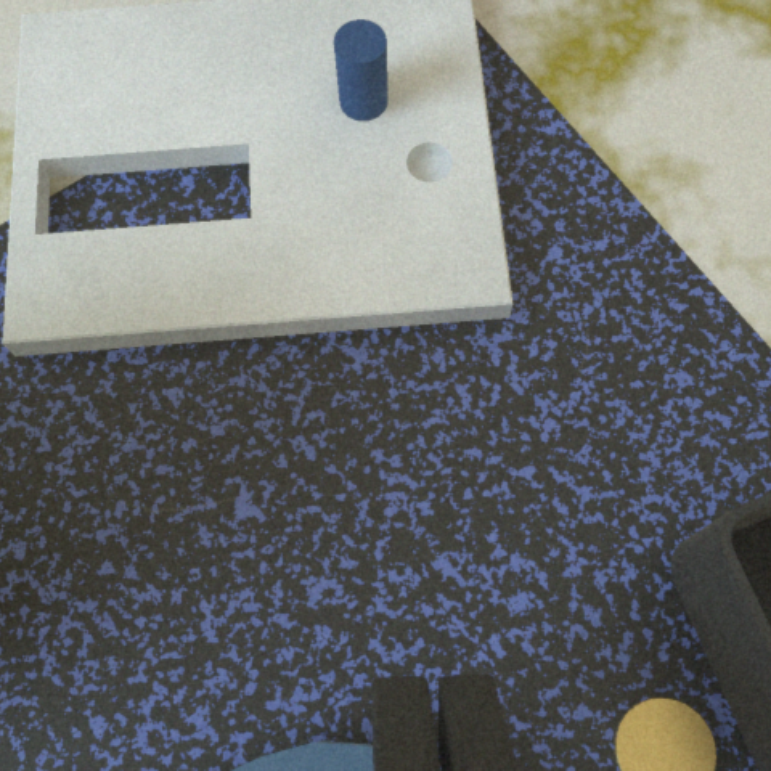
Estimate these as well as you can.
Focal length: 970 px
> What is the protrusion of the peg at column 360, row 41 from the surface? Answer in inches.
0.8
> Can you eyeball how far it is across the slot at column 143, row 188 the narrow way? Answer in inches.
0.8
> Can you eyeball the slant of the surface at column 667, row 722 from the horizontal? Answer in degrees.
0
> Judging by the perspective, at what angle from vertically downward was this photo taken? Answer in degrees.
19
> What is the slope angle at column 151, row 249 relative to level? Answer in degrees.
0
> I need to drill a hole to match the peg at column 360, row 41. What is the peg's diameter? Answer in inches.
0.5
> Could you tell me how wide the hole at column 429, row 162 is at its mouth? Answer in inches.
0.4
